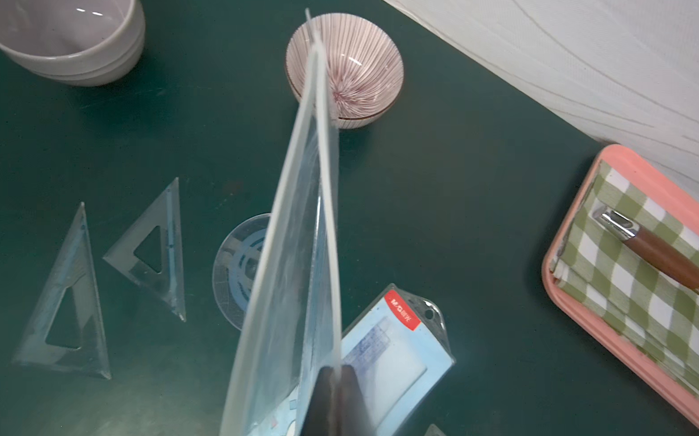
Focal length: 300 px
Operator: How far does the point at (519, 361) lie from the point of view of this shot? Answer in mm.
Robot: 303 millimeters
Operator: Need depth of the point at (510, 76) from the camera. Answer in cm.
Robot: 42 centimeters
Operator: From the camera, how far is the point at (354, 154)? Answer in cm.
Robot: 33 centimeters
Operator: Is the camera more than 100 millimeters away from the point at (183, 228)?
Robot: Yes
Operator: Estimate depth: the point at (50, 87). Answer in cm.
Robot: 27 centimeters
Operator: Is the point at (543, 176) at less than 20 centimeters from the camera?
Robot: No
